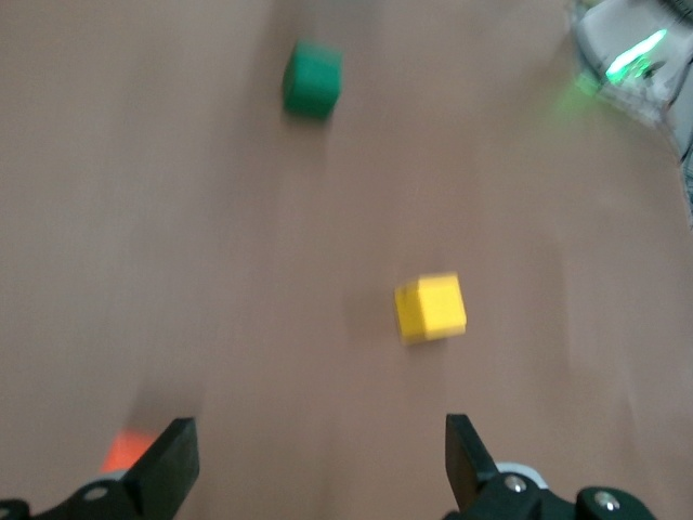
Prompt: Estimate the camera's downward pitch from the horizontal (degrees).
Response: 62

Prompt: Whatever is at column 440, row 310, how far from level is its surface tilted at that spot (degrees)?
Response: 2

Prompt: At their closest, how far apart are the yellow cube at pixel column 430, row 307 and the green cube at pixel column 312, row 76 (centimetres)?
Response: 20

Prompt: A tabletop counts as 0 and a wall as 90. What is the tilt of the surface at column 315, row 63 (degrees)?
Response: 1

